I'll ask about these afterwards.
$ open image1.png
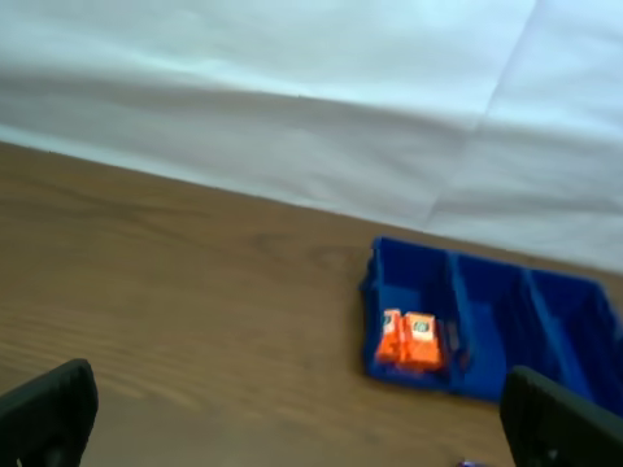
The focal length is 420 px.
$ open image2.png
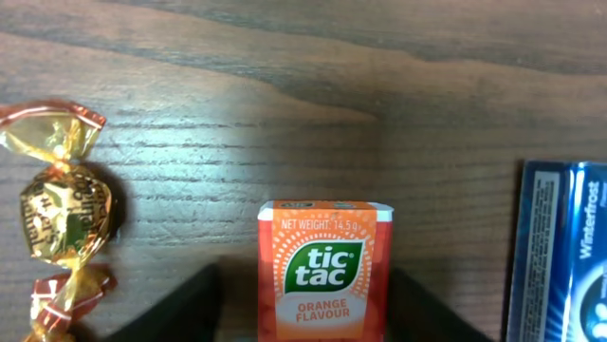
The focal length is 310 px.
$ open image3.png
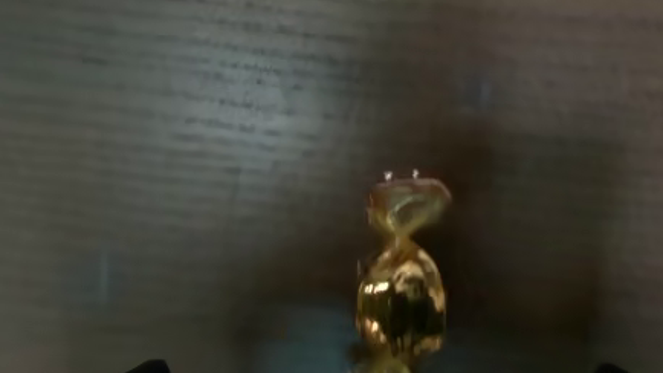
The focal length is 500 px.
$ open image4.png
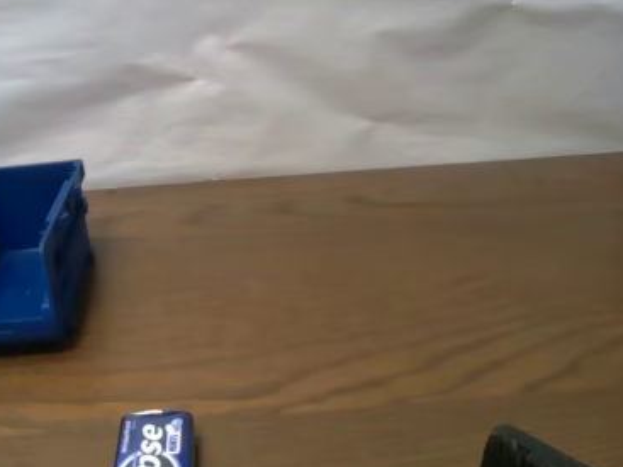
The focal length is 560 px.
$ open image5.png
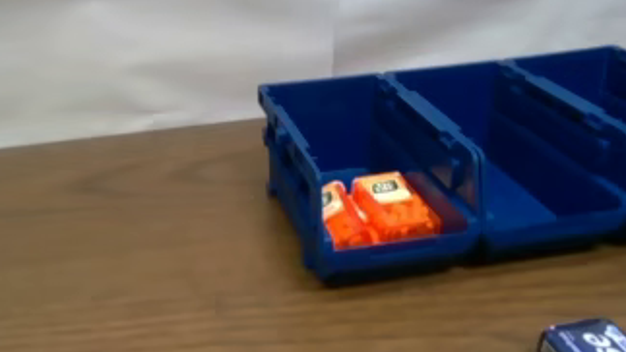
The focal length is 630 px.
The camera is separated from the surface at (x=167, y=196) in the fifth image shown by 0.503 meters.
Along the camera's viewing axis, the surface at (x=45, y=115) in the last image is 0.574 meters out.
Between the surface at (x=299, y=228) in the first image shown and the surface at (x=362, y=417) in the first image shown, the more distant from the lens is the surface at (x=299, y=228) in the first image shown.
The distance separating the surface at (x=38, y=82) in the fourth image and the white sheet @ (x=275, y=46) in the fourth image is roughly 0.235 meters.
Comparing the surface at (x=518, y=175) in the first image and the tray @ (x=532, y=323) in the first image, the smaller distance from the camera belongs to the tray @ (x=532, y=323) in the first image.
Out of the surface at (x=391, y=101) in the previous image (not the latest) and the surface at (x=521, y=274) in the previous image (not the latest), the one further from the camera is the surface at (x=391, y=101) in the previous image (not the latest).
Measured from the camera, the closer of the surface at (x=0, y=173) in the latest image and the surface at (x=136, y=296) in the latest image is the surface at (x=136, y=296) in the latest image.
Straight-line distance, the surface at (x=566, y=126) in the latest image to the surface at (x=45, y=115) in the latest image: 0.439 meters.
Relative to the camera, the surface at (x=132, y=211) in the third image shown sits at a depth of 0.123 meters.
